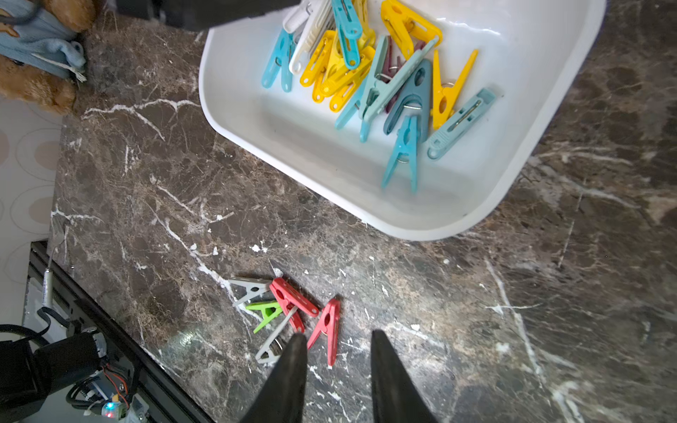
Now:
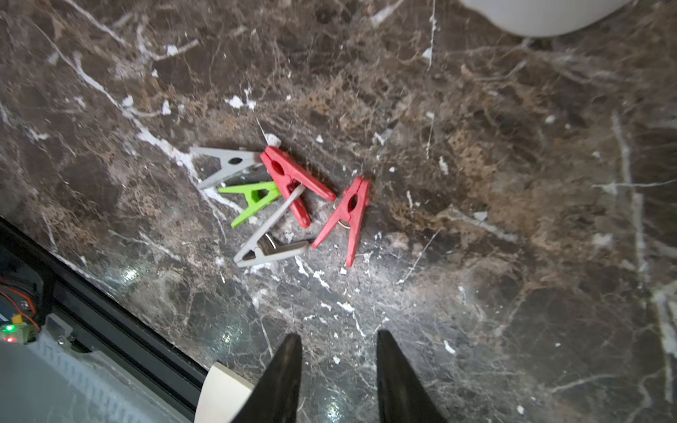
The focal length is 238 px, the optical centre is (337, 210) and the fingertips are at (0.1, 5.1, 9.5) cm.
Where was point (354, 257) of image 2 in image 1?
[335, 357]
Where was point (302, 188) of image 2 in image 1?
[296, 307]
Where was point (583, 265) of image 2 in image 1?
[495, 367]
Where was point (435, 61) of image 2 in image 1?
[369, 225]
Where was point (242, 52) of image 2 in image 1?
[258, 219]
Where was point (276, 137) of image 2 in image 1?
[280, 270]
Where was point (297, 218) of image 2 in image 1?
[294, 329]
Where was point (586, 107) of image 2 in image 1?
[467, 254]
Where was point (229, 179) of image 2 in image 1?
[252, 299]
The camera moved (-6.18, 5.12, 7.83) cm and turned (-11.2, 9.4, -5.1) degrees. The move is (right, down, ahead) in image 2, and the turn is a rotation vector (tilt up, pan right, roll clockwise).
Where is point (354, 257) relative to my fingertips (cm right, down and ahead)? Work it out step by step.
Same point in image 1: (335, 357)
Lens distortion: small
With the camera's turn undone = (335, 357) rotated by (11.2, -9.4, 5.1) degrees = (287, 299)
Shift in x = 287 - 354 = -67 px
Pixels from centre = 287 - 337 = -50 px
Depth = (focal length * move right - pixels from centre * move ahead) / shift = (238 * (-6.18) - (-50) * 7.83) / (-67) = (-1470.84 - (-391.5)) / (-67) = -1079.34 / (-67) = 16.1 cm
Right of the camera ≈ 1.1 cm
Down from the camera ≈ 3.0 cm
Offset = (right, down, depth) - fingertips = (1.1, 3.0, 16.1) - (0.1, 5.1, 9.5) = (1.0, -2.1, 6.6) cm
Between the fingers? no
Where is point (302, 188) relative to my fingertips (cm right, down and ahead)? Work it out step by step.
Same point in image 1: (296, 307)
Lens distortion: small, but non-square pixels can throw off triangulation
Depth by eye ≈ 15.4 cm
Right of the camera = (x - centre x) * depth / focal length = (302 - 337) * 15.4 / 238 = -2.3 cm
Down from the camera = (y - centre y) * depth / focal length = (188 - 210) * 15.4 / 238 = -1.4 cm
Offset = (right, down, depth) - fingertips = (-2.3, -1.4, 15.4) - (0.1, 5.1, 9.5) = (-2.4, -6.5, 5.9) cm
Between the fingers? no
